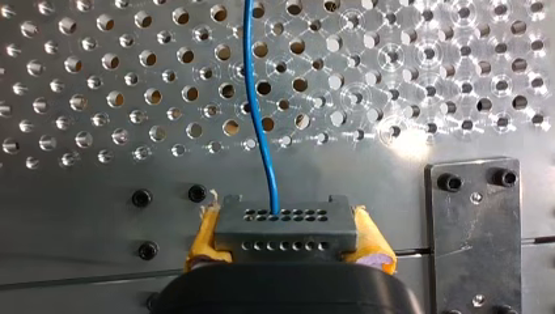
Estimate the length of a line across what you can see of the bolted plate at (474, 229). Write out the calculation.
True span ≈ 5.1 cm
Edges: (427, 236), (520, 235)
Apparent span = √((520 - 427)² + (236 - 235)²) = 93 px
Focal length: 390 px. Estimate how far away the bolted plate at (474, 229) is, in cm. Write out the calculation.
Depth = focal length · true span / apparent span = 390 · 5.1 / 93 = 21.4 cm
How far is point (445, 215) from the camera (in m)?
0.22
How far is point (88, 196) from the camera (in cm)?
22.0
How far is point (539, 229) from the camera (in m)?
0.23
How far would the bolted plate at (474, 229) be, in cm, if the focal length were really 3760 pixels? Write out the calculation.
Depth = focal length · true span / apparent span = 3760 · 5.1 / 93 = 206.2 cm
